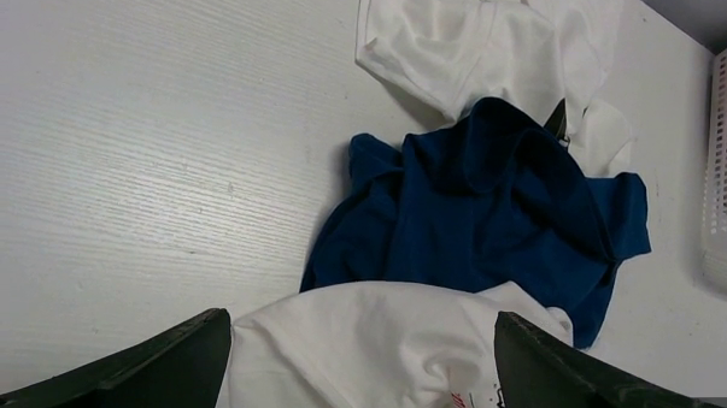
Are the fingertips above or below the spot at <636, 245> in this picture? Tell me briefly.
In the picture, the fingertips are below the spot at <636, 245>.
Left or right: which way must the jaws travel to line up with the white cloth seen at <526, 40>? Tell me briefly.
The white cloth seen at <526, 40> lies to the gripper's right.
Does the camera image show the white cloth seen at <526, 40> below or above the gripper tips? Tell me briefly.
In the camera image, the white cloth seen at <526, 40> is above the gripper tips.
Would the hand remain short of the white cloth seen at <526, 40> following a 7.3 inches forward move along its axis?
Yes
